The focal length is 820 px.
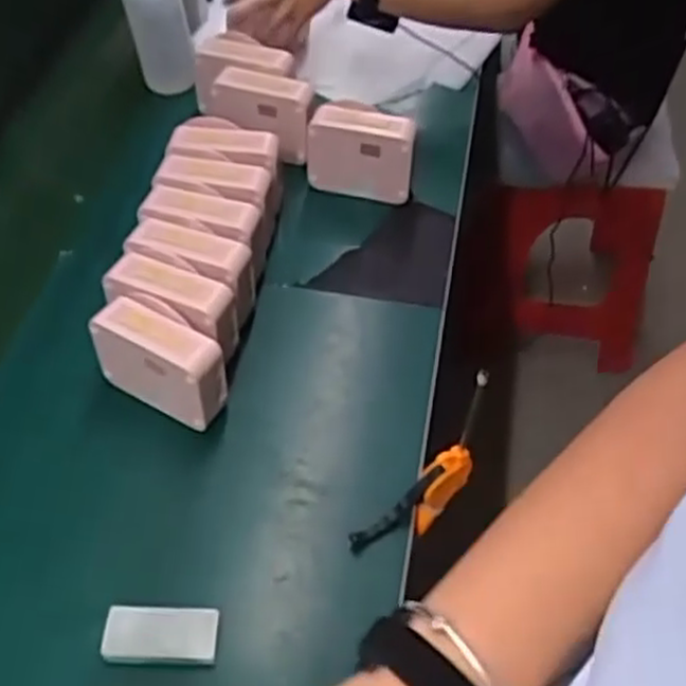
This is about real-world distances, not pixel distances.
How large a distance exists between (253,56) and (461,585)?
0.792 metres

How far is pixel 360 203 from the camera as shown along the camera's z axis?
1.009 m

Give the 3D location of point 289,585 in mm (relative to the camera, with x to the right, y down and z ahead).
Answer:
(-46, 209, 709)

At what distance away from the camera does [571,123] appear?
1.233 meters

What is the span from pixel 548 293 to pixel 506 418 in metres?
0.274

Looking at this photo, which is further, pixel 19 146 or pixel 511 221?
pixel 511 221

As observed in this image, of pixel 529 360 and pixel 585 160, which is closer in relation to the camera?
pixel 585 160

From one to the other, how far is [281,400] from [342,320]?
0.121 m

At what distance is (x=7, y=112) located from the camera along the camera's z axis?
1.250m

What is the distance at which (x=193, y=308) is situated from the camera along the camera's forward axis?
0.781 meters

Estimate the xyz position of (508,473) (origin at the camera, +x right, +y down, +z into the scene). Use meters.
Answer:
(0.357, 0.281, 1.768)

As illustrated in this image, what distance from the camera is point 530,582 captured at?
0.389 meters

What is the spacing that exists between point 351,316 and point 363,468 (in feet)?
0.632

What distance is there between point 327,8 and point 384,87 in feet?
0.421

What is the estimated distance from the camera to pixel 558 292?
69.38 inches

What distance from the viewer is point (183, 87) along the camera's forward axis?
3.748 feet

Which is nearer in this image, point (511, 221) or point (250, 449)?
point (250, 449)

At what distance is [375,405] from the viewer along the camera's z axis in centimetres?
83.1

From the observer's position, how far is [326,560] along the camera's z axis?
72.5 centimetres

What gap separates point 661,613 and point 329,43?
1.000 metres

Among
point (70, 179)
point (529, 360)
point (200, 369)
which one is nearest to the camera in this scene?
point (200, 369)

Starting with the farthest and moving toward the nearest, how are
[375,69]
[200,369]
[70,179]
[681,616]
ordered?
[70,179] > [375,69] > [200,369] > [681,616]

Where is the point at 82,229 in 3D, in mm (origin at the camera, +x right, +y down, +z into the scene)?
(-307, -134, 978)
